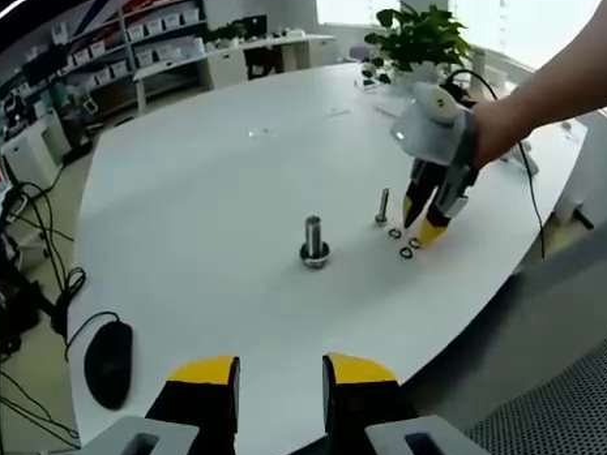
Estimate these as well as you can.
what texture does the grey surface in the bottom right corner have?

fine mesh

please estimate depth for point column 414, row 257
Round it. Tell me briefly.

14 inches, roughly.

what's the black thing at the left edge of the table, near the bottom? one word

mouse

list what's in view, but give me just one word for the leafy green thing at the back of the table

plant

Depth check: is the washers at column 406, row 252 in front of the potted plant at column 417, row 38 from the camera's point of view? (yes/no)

yes

